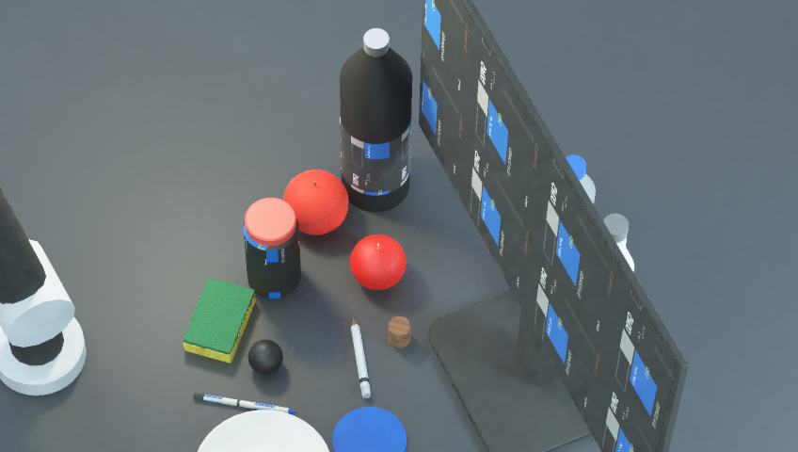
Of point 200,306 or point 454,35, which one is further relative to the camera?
point 200,306

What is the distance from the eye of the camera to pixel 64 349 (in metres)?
2.864

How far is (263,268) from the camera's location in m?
2.882

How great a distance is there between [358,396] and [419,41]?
1.784 ft

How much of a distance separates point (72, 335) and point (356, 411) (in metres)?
0.358

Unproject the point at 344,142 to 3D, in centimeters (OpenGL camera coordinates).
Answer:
(-6.7, 10.3, -292.2)

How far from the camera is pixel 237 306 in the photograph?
2.908 meters

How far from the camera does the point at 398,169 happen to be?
295.3 centimetres

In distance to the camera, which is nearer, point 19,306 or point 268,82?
point 19,306

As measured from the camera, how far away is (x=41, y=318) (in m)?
2.741

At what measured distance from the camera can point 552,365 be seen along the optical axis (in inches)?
111.99

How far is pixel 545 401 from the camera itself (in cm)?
286.2

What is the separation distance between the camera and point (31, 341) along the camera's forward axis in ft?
9.083

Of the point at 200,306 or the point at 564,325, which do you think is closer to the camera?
the point at 564,325

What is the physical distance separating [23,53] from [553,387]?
85.5 centimetres

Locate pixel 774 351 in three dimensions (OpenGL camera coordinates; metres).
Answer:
(0.463, -0.155, -2.914)

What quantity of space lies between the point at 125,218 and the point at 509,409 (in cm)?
55.6
